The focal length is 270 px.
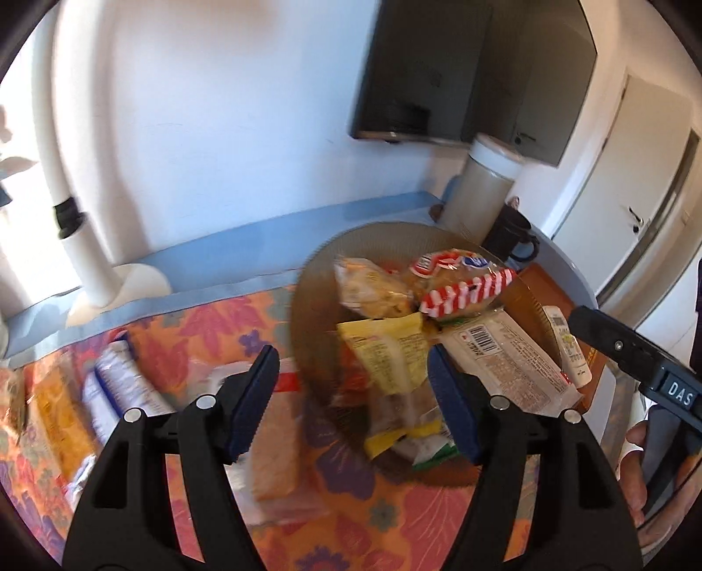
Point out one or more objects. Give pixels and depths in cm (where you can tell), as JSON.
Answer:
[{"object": "clear-wrapped pastry", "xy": [373, 290]}, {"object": "clear-wrapped tan biscuit pack", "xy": [276, 444]}, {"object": "white-and-blue wrapped packet", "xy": [118, 387]}, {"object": "orange-yellow packet", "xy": [57, 409]}, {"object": "yellow packet", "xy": [390, 352], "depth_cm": 16.8}]

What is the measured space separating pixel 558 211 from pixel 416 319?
7.985 ft

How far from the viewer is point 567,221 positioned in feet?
5.703

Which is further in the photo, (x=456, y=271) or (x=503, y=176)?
(x=503, y=176)

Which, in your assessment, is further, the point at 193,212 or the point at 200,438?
the point at 193,212

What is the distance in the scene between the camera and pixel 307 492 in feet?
0.518

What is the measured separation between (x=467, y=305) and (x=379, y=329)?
0.091 meters

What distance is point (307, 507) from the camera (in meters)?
0.153

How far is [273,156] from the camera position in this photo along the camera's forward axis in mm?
318

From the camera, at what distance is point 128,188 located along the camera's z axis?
22.0 centimetres

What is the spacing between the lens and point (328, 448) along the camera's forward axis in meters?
0.191

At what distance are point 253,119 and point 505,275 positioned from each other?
1.056 feet

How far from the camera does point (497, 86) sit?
11.41 inches

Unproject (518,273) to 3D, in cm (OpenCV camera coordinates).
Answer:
(28.5, -1.7, 39.3)

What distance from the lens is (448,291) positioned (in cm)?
20.7

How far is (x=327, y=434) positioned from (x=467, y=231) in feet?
0.945

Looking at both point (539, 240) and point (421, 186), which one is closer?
point (539, 240)

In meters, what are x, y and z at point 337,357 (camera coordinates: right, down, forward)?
(-0.009, 0.056, 0.203)
